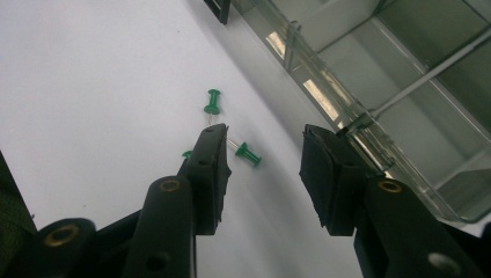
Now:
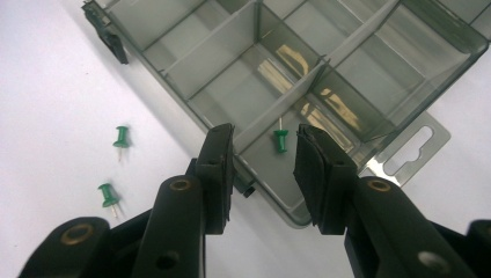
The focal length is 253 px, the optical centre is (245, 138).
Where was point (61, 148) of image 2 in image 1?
[143, 107]
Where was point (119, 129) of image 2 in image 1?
[212, 92]
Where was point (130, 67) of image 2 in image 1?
[226, 29]
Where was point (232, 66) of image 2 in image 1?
[343, 39]
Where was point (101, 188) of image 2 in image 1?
[186, 155]
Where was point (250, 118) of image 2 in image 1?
[361, 98]
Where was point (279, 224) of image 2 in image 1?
hidden
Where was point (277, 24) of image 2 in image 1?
out of view
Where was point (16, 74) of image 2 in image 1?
[104, 25]
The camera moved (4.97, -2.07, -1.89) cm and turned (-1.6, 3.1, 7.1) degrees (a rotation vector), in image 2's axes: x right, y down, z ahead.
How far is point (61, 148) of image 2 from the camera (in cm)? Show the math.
Same point in image 1: (143, 107)
Lens distortion: small
With the camera's turn undone = (143, 107) rotated by (1.6, -3.1, -7.1) degrees = (123, 113)
Parallax in x = 123 − 61 = 62 px
Pixels from centre = 123 − 245 = -122 px
Depth = (focal length × move right − pixels from centre × move ahead) / parallax = (253 × 4.97 − (-122) × (-1.89)) / 62 = (1257.41 − 230.58) / 62 = 1026.83 / 62 = 16.6 cm
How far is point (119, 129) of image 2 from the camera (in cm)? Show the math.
Same point in image 1: (212, 92)
Lens distortion: small
With the camera's turn undone = (212, 92) rotated by (1.6, -3.1, -7.1) degrees = (192, 90)
Parallax in x = 192 − 119 = 73 px
Pixels from centre = 192 − 245 = -53 px
Depth = (focal length × move right − pixels from centre × move ahead) / parallax = (253 × 4.97 − (-53) × (-1.89)) / 73 = (1257.41 − 100.17) / 73 = 1157.24 / 73 = 15.9 cm
